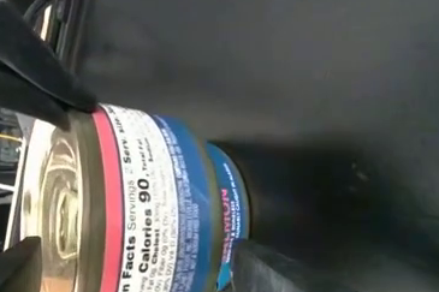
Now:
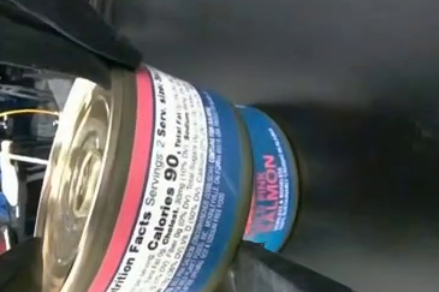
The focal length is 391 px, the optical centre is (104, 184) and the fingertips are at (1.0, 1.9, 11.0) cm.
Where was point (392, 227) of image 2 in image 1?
[333, 259]
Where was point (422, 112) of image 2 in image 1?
[358, 154]
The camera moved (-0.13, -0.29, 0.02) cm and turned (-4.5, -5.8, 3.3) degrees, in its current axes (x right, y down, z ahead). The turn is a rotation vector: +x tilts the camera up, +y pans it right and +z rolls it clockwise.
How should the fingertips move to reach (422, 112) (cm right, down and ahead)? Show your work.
Same point in image 1: (358, 154)
Lens distortion: small, but the shift is too small to rely on once the turn is undone
Depth by eye ≈ 11.2 cm
Right of the camera ≈ 9.3 cm
Down from the camera ≈ -2.1 cm
From the fingertips = (right, down, depth) - fingertips = (9.3, -2.1, 11.2) - (1.0, 1.9, 11.0) = (8.3, -4.0, 0.2) cm
Would closing now pinch that exact spot? no
